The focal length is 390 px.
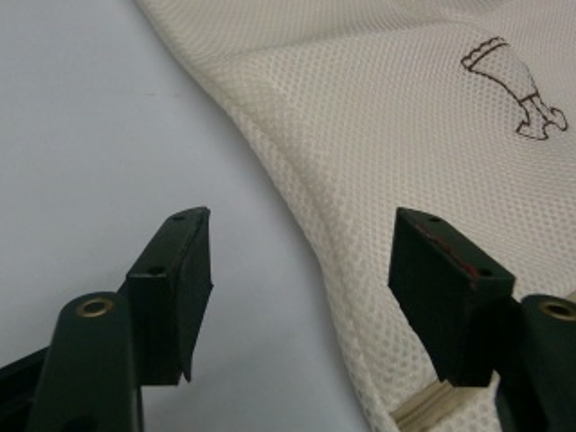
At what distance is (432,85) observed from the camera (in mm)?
227

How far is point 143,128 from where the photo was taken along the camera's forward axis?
19.2cm

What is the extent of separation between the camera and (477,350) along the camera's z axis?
0.075 m

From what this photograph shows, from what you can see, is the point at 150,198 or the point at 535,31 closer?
the point at 150,198

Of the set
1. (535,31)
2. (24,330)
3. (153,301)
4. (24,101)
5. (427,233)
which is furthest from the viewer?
(535,31)

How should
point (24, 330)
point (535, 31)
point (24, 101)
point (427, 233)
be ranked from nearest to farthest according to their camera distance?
point (427, 233) < point (24, 330) < point (24, 101) < point (535, 31)

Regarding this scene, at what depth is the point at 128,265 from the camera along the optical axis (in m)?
0.155

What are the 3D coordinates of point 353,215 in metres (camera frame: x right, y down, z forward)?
(0.029, 0.000, 0.174)

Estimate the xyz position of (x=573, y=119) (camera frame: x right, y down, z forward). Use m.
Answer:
(0.183, -0.062, 0.261)

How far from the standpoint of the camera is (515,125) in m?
0.236

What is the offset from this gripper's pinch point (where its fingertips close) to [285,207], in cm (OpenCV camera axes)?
(-0.4, -1.1, 7.1)

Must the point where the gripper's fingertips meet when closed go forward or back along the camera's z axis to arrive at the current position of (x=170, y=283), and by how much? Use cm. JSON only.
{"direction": "back", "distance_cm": 4.6}

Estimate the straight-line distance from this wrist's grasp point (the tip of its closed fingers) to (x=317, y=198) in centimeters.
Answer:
6.3

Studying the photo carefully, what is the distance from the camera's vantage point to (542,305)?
2.80 inches

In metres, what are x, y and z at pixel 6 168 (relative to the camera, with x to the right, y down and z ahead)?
(-0.125, -0.021, 0.164)

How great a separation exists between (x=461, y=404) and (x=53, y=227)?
0.171m

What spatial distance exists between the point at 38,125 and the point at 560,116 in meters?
0.299

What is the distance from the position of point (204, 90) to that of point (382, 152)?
101mm

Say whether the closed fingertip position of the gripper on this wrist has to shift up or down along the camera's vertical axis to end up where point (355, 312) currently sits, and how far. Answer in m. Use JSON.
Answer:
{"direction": "down", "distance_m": 0.030}

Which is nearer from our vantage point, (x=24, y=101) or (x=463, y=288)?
(x=463, y=288)

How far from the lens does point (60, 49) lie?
203mm

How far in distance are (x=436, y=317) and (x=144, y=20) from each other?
0.233 metres

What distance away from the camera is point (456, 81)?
234 millimetres

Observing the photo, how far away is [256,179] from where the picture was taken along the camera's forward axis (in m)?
0.190

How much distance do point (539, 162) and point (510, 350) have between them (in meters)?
0.193

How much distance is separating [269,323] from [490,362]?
0.094 meters

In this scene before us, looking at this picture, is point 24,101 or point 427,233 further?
point 24,101
